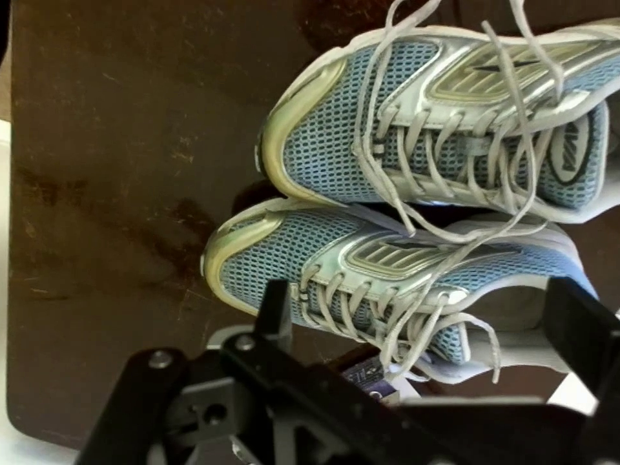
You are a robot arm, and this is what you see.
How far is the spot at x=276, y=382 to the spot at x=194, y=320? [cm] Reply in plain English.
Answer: The spot at x=276, y=382 and the spot at x=194, y=320 are 34.3 cm apart.
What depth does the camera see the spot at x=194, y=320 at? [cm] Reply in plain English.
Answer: From where the picture was taken, the spot at x=194, y=320 is about 42.0 cm away.
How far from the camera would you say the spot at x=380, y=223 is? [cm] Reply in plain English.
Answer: The spot at x=380, y=223 appears at a camera distance of 29.7 cm.
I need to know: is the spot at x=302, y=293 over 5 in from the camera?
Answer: yes
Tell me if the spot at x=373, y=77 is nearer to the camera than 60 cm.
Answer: yes
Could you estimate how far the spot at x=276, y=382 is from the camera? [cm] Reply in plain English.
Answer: The spot at x=276, y=382 lies at roughly 9.5 cm from the camera.
